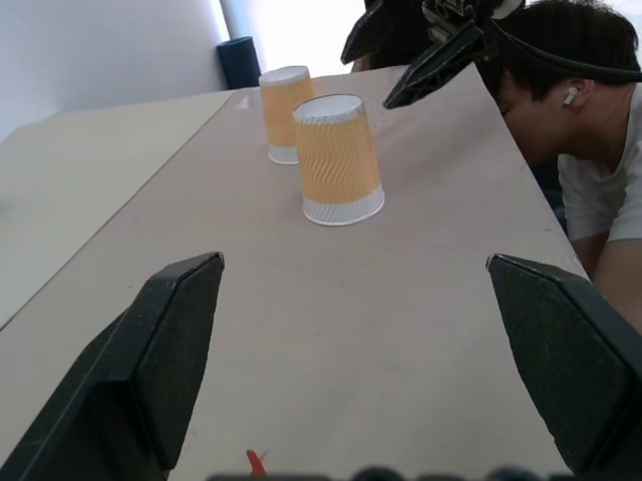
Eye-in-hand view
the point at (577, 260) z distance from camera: 9.4 inches
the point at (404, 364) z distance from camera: 7.9 inches
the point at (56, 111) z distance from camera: 30.6 inches
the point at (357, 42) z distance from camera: 12.5 inches
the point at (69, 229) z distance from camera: 15.1 inches
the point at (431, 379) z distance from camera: 7.5 inches
